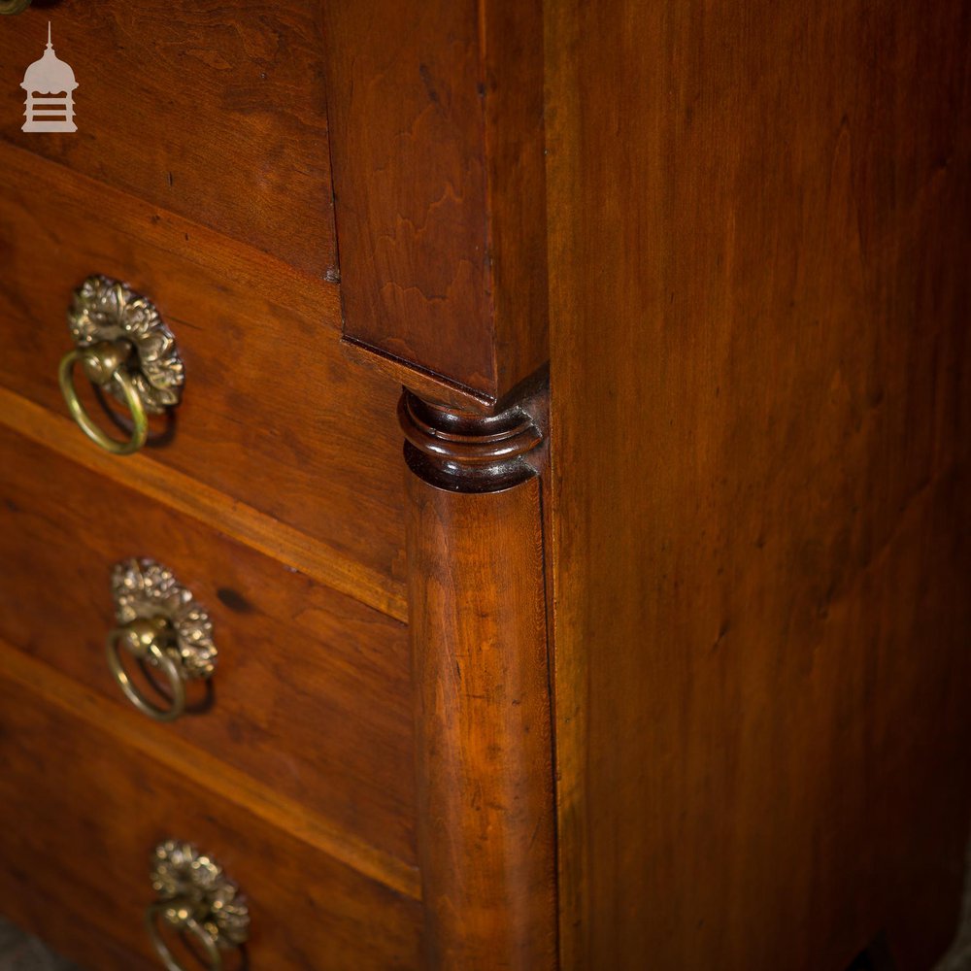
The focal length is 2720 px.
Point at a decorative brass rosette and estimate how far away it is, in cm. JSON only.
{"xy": [138, 331], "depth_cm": 113.6}
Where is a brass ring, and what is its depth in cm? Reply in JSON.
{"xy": [83, 415], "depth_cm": 115.7}
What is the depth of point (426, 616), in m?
1.064
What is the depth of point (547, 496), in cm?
102.6
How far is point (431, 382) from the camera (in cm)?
99.0
